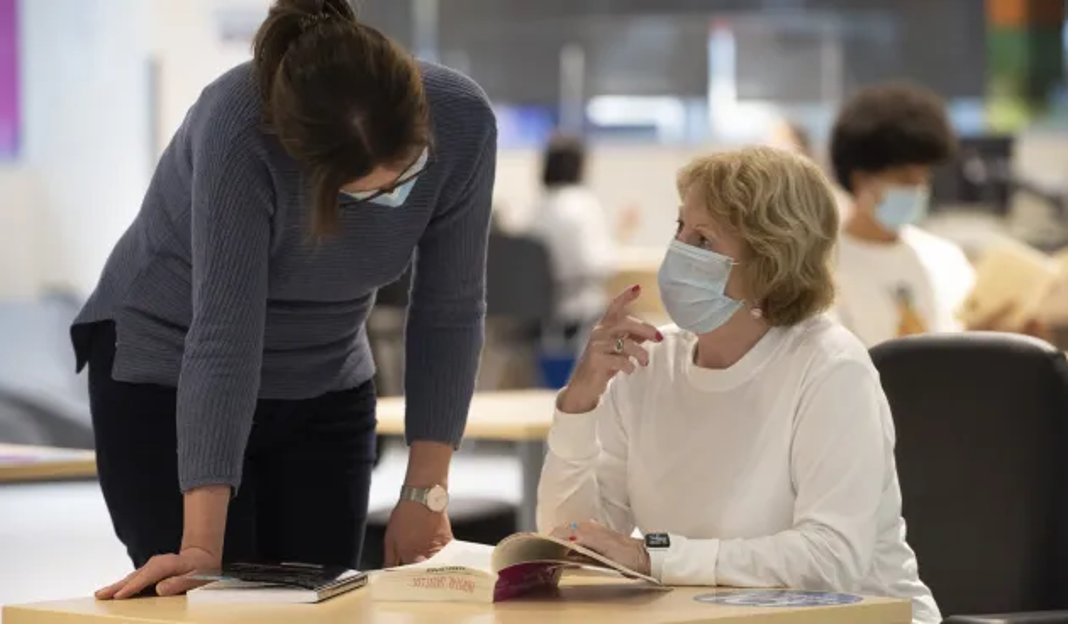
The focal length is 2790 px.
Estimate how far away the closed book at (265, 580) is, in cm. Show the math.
Opposite edges: (198, 577), (367, 577)
Physical size ≈ 19.6 cm
Size in the image = 367 − 198 = 169 px
Depth = focal length × physical size / size in the image = 2790 × 19.6 / 169 = 323.6 cm
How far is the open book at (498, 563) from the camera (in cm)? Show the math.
Opposite edges: (372, 596), (635, 570)
Physical size ≈ 30.6 cm
Size in the image = √((635 − 372)² + (596 − 570)²) = 264 px
Depth = focal length × physical size / size in the image = 2790 × 30.6 / 264 = 323.4 cm
